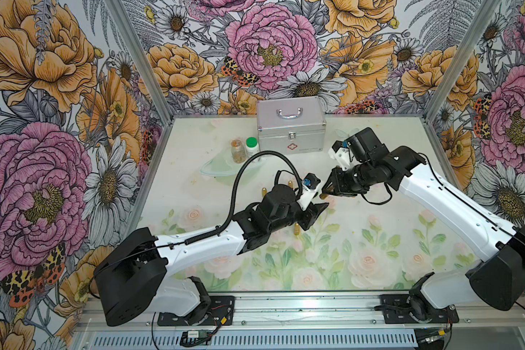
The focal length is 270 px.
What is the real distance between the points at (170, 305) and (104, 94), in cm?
64.8
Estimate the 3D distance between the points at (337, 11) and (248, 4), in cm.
29.5
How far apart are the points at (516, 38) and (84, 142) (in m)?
1.275
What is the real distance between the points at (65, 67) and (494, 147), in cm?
127.2
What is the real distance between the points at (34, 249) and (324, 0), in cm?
101.6
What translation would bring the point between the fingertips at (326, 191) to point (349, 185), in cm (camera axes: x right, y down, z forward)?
4.3, -3.5, -9.7
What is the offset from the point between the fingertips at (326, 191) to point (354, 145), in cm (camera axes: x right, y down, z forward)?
4.6, -13.2, -14.1
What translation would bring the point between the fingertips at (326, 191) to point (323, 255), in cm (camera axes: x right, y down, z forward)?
0.4, 21.4, 8.4
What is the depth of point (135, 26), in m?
0.953
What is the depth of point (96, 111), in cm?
81.3
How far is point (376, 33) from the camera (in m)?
0.982
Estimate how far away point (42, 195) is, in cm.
63.3
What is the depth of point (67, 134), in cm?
70.3
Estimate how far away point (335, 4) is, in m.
0.905
